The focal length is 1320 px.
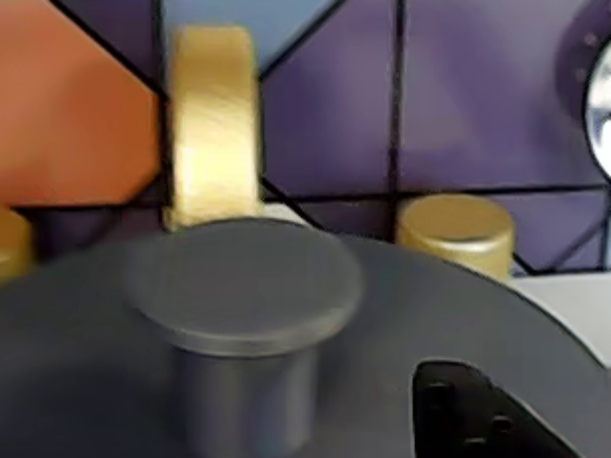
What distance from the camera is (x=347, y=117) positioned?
1.122 feet

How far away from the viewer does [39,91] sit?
0.334 m

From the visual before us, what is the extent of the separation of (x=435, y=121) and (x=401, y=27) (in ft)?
0.092

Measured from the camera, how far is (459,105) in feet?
1.122

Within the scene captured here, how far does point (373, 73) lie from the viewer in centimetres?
33.7

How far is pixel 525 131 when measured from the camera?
347 millimetres

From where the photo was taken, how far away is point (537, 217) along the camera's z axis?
0.360 metres

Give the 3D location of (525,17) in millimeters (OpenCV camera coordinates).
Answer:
(56, -54, 332)

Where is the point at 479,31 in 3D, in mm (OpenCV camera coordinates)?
(44, -50, 333)

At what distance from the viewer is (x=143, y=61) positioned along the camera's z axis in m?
0.332

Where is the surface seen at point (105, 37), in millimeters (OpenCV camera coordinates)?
(-50, -48, 328)

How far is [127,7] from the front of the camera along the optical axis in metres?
0.325

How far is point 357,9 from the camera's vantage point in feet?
1.076
